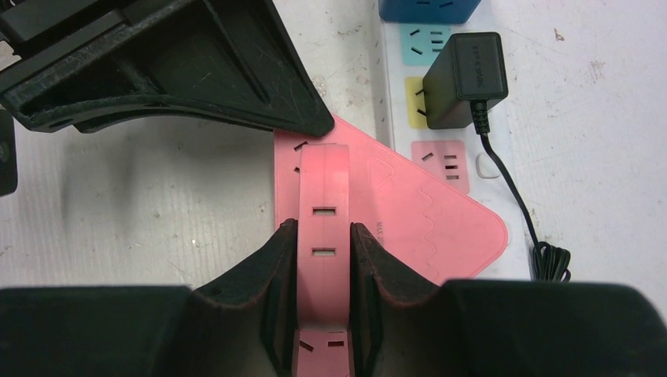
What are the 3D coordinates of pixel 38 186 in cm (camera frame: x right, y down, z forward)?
(-18.4, -0.1, 21.2)

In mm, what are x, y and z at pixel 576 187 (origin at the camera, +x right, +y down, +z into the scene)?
(175, 0, 242)

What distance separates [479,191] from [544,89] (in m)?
0.114

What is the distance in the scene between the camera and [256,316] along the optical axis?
6.0 centimetres

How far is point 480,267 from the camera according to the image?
0.163 m

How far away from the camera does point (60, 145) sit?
21.8cm

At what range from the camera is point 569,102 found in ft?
0.832

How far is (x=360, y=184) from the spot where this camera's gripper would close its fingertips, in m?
0.033

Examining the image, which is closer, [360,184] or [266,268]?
[266,268]

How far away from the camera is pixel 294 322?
117 mm

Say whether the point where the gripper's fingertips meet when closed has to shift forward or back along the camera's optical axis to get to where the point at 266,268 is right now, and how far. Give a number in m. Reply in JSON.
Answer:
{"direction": "back", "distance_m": 0.057}

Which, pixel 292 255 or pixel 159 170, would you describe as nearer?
pixel 292 255

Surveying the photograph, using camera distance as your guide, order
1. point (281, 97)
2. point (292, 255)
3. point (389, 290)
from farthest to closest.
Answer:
point (281, 97)
point (292, 255)
point (389, 290)

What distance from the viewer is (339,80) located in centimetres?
24.1

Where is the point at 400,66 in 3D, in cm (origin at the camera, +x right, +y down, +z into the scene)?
(4.4, -7.6, 21.4)

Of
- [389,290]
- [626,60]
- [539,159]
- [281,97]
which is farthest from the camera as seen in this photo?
[626,60]

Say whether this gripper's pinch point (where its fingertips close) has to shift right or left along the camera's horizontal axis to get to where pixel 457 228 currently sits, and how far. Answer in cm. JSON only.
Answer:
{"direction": "right", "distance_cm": 6.5}

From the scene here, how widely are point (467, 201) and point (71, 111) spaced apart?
0.169 m

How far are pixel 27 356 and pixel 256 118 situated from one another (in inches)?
5.16

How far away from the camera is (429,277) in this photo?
162 mm

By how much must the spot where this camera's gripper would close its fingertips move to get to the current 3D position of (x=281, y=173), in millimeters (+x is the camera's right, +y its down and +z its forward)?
(-21, -25, 20)

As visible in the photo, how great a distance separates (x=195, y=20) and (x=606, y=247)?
28.8 cm

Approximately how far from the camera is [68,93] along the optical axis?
119 millimetres

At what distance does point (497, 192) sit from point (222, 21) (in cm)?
17.8

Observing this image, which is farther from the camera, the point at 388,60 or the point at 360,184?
the point at 388,60

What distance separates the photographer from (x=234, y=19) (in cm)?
14.1
